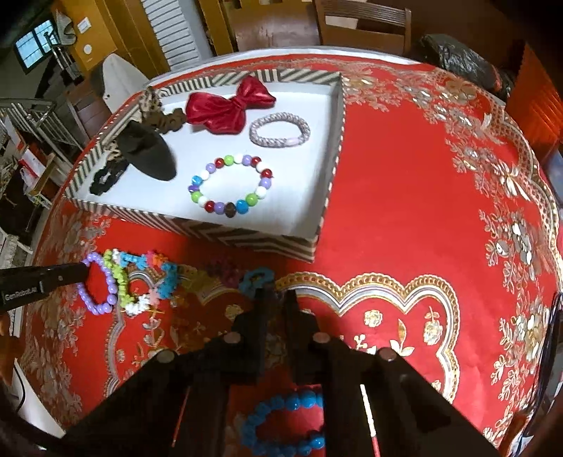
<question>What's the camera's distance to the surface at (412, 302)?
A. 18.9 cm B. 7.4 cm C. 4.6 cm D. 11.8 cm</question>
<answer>D.</answer>
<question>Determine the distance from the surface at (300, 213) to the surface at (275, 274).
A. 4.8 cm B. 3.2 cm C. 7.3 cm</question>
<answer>A.</answer>
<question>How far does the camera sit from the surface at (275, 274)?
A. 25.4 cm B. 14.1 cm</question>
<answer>B.</answer>
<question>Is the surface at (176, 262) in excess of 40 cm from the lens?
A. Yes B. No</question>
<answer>B.</answer>
